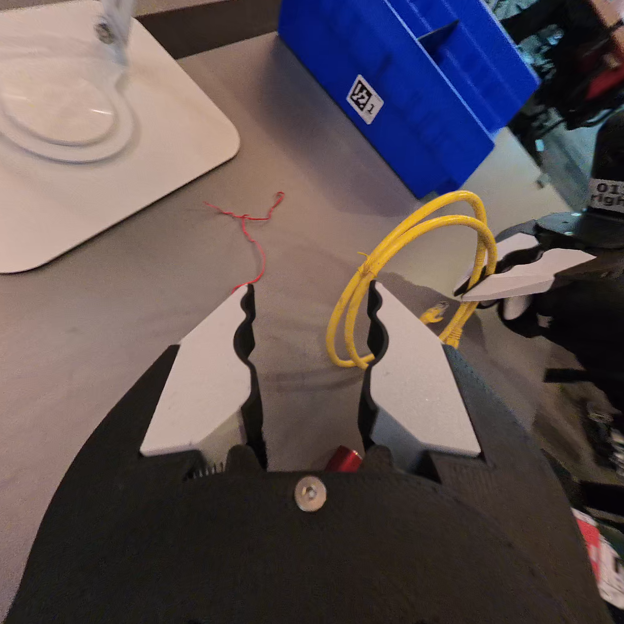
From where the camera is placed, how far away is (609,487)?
1.384 feet

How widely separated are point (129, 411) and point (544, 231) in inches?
13.14

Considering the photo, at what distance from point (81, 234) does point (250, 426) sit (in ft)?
0.66

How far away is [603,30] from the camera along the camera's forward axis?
0.99m

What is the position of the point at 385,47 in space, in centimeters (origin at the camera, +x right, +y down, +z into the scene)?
(7.1, -25.8, 25.5)

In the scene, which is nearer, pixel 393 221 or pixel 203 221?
pixel 203 221

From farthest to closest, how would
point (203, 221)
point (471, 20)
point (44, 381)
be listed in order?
1. point (471, 20)
2. point (203, 221)
3. point (44, 381)

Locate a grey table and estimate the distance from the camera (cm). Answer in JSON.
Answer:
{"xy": [303, 142], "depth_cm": 29.2}

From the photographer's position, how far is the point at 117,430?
0.06 m

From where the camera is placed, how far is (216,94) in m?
0.26

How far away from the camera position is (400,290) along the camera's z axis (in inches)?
11.83

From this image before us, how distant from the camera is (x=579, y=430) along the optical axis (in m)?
1.62

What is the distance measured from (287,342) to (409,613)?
0.651ft

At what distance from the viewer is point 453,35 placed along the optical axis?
359 millimetres

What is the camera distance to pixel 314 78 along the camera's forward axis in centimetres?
32.3

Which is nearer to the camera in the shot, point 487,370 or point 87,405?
point 87,405

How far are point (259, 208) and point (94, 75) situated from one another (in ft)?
0.51

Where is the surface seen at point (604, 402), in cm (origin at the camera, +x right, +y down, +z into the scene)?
(203.8, 62.8, 182.3)
